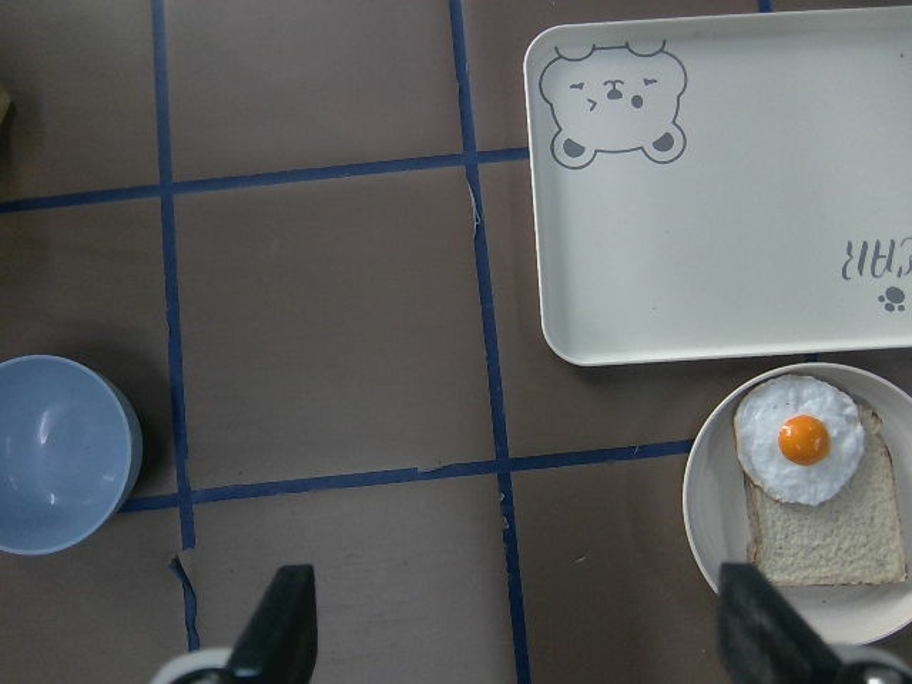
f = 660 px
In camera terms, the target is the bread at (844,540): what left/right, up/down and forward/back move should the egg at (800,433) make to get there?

right 3.7 centimeters, down 7.8 centimeters and forward 1.0 centimeters

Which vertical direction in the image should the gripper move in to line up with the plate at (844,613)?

down

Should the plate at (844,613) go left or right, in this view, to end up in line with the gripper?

left

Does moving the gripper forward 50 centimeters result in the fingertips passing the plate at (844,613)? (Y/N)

Y

